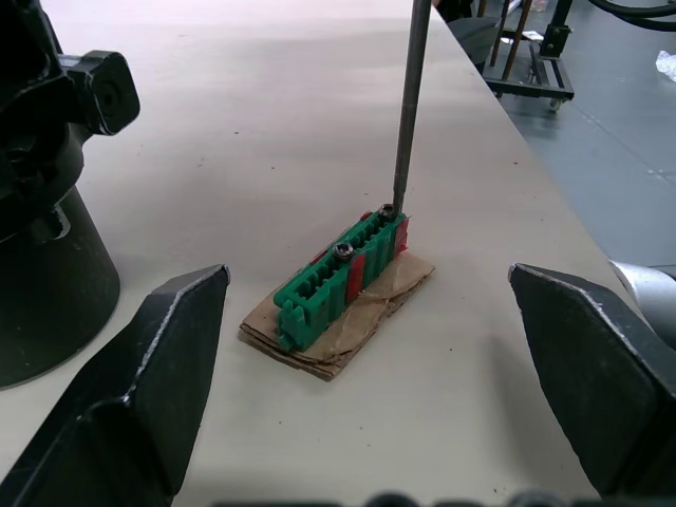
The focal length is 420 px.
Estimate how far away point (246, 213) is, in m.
0.14
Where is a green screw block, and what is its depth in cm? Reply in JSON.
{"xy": [313, 300], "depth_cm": 9.9}
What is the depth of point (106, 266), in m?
0.11
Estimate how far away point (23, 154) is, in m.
0.07
